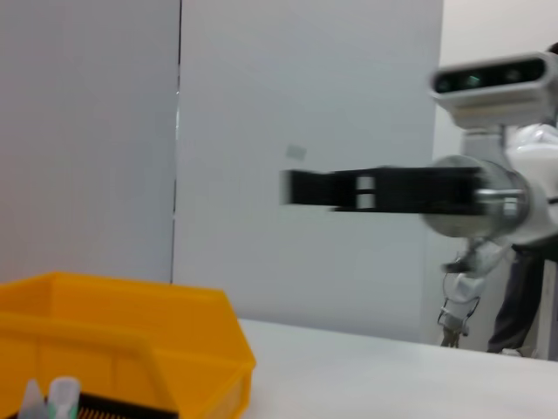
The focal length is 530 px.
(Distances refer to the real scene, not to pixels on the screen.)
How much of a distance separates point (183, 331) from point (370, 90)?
469 millimetres

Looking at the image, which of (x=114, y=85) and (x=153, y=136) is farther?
(x=153, y=136)

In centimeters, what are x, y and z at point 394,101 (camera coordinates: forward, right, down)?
(77.5, 17.6, -16.0)

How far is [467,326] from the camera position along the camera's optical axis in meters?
1.917

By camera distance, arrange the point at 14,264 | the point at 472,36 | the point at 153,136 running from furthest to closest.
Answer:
1. the point at 472,36
2. the point at 153,136
3. the point at 14,264

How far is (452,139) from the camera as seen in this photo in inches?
93.53

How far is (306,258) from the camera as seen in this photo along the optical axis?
0.822 m

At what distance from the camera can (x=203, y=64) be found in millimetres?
834

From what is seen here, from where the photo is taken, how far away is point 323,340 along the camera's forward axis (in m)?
0.733

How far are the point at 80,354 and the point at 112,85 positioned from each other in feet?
1.360

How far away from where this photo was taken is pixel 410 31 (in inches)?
30.01

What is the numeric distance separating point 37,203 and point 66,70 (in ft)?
0.506

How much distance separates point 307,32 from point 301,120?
129 mm

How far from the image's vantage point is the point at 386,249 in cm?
79.4

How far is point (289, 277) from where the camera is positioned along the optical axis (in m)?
0.830

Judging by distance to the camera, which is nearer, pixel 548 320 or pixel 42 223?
pixel 42 223

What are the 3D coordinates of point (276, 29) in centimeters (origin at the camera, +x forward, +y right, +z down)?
(80.4, 0.5, -27.5)

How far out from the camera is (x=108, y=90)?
67.7 cm

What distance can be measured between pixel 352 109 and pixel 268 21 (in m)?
0.186

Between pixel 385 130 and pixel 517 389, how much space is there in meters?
0.382

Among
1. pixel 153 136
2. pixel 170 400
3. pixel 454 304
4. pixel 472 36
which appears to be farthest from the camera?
pixel 472 36

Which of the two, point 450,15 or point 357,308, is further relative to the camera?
point 450,15

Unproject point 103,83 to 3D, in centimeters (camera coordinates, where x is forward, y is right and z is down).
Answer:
(66.6, -21.2, -16.0)
